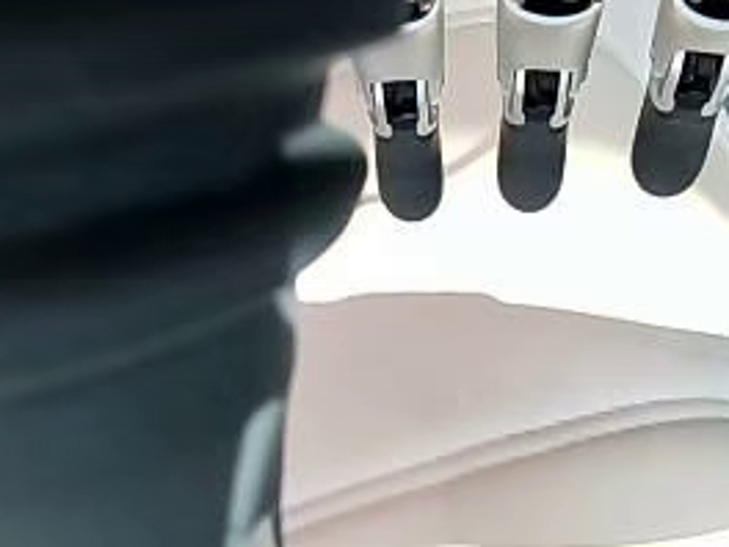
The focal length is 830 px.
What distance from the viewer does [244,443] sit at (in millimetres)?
66

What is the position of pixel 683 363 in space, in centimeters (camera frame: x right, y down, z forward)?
(11.9, 3.3, 29.8)

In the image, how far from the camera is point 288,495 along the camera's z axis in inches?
11.75

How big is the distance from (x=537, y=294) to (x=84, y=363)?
248 millimetres

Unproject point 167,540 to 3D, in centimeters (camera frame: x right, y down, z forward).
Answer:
(-1.4, 2.0, 6.4)

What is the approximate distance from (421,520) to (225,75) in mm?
239

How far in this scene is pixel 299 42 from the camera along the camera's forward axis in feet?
0.174

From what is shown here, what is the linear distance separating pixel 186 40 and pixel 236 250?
15 mm

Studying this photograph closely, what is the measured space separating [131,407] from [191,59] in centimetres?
2.4

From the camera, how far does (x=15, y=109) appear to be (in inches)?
1.86

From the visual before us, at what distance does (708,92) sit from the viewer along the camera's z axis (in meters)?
0.149

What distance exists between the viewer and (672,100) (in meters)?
0.155

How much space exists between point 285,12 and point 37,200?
0.060ft

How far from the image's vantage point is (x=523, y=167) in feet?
0.609

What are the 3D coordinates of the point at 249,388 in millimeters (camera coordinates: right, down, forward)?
(-8, 9, 64)

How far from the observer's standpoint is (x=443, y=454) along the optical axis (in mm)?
273

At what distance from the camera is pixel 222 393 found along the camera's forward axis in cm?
6.2
